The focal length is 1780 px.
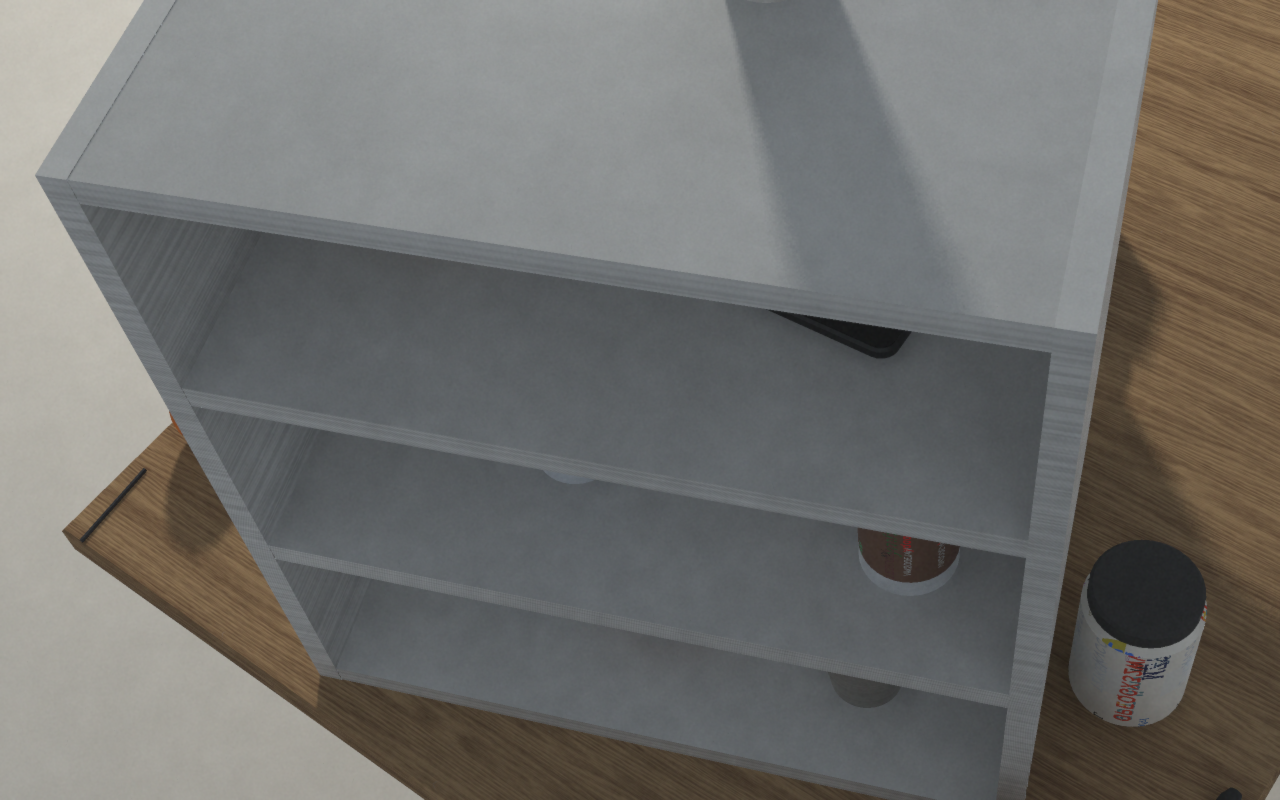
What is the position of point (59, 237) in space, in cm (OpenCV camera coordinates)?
(-82.9, -23.2, 253.8)

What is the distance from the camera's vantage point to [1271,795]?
73.44 inches

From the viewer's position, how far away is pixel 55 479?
2.29 metres

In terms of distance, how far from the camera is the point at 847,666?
3.213 ft

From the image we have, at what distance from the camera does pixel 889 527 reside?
848 millimetres

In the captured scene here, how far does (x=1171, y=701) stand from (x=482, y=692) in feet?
1.44

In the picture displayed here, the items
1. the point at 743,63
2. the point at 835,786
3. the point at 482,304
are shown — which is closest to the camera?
the point at 743,63

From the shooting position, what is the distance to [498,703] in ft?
3.82

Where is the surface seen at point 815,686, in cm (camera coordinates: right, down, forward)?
(11.3, 18.5, 114.6)

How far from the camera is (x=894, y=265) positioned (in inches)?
28.33

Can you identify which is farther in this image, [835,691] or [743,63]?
[835,691]

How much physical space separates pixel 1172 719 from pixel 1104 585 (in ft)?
0.44

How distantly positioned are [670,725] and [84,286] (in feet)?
5.24

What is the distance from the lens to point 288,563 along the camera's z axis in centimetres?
109.4

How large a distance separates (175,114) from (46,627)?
148.9 centimetres

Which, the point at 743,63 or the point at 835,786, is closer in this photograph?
the point at 743,63

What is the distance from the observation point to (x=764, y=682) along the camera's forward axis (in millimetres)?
1151
